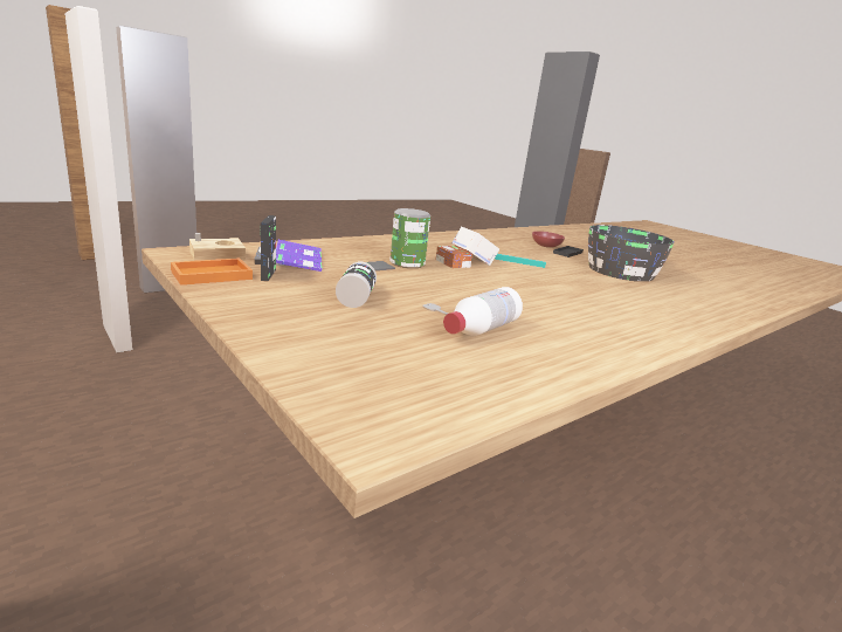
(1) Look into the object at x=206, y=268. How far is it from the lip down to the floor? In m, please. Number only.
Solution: 0.011
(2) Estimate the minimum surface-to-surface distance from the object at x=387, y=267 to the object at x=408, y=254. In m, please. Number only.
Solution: 0.011
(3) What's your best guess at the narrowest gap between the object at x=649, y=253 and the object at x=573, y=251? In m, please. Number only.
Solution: 0.056
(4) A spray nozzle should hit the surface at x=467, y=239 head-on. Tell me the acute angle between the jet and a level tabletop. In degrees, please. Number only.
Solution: 28
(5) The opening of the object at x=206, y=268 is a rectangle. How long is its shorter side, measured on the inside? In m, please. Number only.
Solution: 0.064
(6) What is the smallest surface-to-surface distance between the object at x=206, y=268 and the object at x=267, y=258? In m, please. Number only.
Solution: 0.014
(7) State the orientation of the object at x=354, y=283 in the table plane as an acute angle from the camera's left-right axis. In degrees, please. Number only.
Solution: 87
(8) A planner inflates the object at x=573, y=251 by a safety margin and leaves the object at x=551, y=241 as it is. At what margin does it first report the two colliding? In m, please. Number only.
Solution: 0.012
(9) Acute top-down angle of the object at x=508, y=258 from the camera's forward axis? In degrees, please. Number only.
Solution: 77
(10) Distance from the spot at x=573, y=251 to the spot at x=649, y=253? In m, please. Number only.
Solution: 0.277
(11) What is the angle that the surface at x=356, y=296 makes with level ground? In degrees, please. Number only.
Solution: 90
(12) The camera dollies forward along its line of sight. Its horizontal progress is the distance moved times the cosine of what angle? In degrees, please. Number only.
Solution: 21
